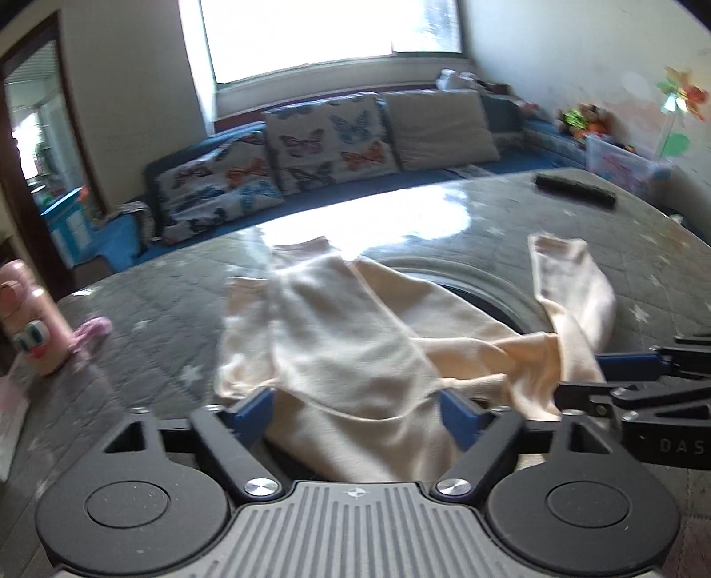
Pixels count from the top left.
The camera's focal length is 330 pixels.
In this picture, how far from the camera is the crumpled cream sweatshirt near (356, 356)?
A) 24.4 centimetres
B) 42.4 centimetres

A

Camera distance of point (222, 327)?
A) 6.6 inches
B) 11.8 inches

B

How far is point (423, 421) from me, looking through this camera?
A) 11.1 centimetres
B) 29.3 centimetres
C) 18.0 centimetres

C

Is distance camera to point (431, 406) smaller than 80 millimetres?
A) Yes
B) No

B

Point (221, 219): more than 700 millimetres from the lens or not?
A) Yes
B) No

A

